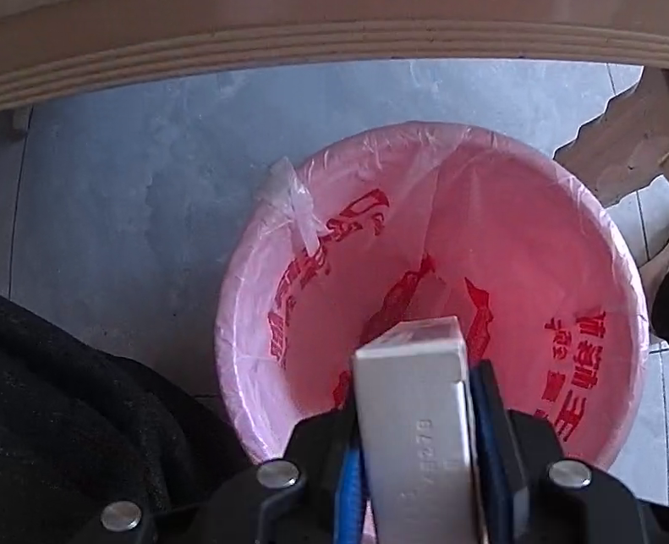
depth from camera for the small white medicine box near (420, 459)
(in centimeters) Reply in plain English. Relative to the camera, the small white medicine box near (420, 459) sits at a depth of 8.2cm.
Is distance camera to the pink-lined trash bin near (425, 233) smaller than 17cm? no
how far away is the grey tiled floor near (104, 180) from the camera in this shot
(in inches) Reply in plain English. The z-distance from the camera to the grey tiled floor near (104, 180) is 22.7in.
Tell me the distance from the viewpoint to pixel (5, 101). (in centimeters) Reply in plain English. The estimated depth of pixel (5, 101) from the camera is 20.6cm.
